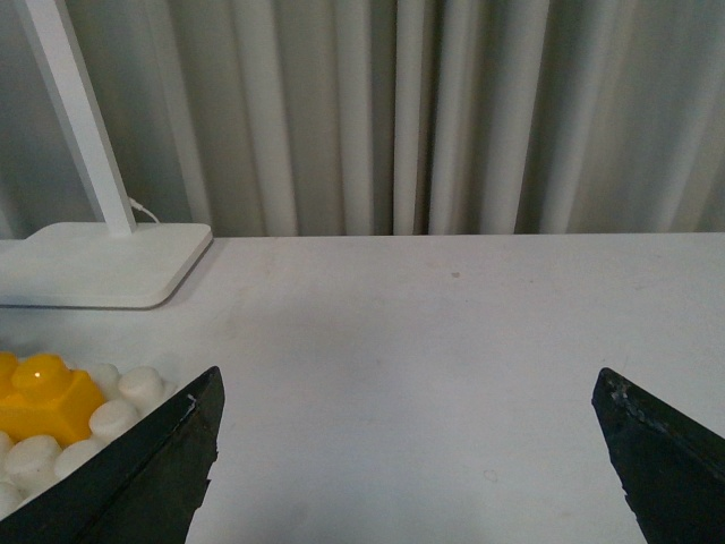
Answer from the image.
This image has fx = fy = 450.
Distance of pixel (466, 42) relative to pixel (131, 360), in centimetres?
43.1 centimetres
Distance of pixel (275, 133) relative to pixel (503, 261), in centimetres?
29.3 centimetres
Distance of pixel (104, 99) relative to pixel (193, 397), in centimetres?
55.7 centimetres
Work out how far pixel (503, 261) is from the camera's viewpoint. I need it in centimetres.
48.3 centimetres
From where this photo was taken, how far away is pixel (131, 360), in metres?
0.360 metres
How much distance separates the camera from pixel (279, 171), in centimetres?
54.2 centimetres
